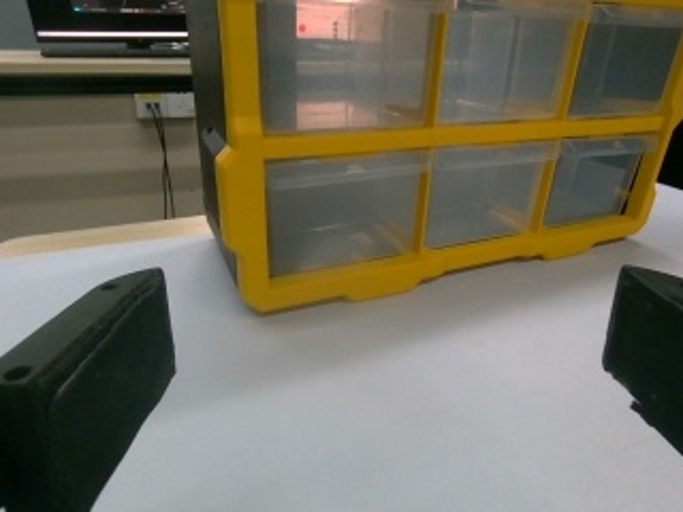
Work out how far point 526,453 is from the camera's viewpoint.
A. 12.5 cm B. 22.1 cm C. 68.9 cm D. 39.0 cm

B

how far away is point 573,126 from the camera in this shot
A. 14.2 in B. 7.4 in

A

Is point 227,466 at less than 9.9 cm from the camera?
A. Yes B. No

B

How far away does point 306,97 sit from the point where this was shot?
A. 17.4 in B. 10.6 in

B

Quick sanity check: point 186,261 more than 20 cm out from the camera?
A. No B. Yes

B

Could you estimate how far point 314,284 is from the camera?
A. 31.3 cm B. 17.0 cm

A

